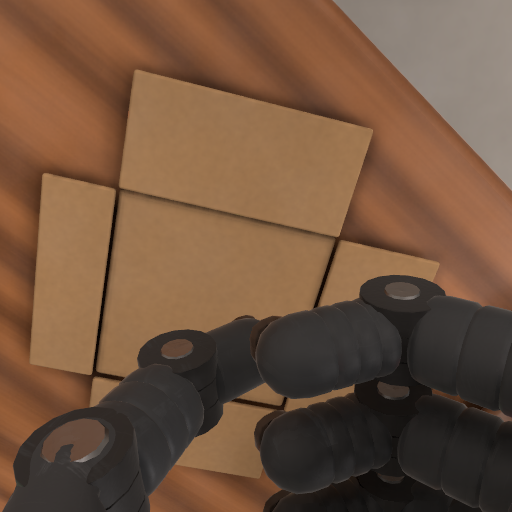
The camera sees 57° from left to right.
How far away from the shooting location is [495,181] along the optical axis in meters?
0.296

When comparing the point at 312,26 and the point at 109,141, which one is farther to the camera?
the point at 109,141

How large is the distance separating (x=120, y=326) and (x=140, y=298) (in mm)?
27

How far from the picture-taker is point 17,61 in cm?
26.4

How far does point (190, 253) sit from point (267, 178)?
0.230 feet

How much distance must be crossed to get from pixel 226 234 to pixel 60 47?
0.142 meters

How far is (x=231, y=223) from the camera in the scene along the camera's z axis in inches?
11.63

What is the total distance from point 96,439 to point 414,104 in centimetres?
25.8

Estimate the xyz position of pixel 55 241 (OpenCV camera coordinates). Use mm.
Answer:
(-126, -9, 294)

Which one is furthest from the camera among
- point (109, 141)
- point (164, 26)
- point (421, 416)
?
point (109, 141)

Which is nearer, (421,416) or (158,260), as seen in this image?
(421,416)

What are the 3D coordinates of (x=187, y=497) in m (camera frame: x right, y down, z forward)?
(-0.058, 0.203, 0.393)

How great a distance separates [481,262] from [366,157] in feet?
0.360

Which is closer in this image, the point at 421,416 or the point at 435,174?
the point at 421,416

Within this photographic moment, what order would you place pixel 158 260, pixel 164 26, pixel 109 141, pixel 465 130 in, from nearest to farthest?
pixel 164 26, pixel 109 141, pixel 158 260, pixel 465 130

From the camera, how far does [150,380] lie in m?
0.103

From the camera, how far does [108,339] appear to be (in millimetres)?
327

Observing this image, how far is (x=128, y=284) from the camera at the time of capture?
0.311 meters

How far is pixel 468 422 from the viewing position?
0.088 metres

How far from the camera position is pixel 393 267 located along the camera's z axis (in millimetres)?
304

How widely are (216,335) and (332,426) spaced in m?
0.041

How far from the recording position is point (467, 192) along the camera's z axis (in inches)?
11.65

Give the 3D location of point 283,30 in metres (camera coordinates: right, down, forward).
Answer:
(0.015, -0.125, 0.259)
